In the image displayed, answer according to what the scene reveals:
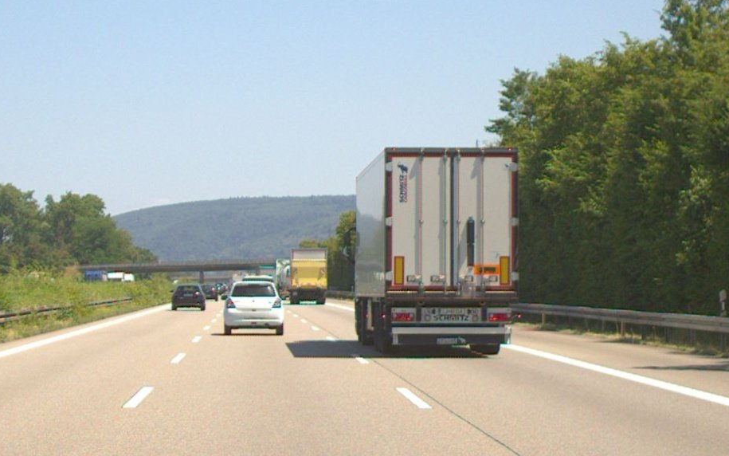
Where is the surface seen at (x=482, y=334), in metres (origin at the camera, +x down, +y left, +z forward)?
(2.02, -2.25, 52.18)

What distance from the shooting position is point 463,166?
52.1 metres

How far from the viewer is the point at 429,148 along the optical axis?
5196 cm

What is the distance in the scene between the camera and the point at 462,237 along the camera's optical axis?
52072 millimetres

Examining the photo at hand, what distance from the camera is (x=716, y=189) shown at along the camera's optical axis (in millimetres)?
77013

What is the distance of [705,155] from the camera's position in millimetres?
78774

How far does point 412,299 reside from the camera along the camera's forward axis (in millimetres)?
52113

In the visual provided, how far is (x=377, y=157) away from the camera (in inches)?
2058

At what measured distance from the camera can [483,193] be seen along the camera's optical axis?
171ft

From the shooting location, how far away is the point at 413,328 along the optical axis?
5452 cm

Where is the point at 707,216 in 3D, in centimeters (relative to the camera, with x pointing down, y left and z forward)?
(-32, -969, 7769)
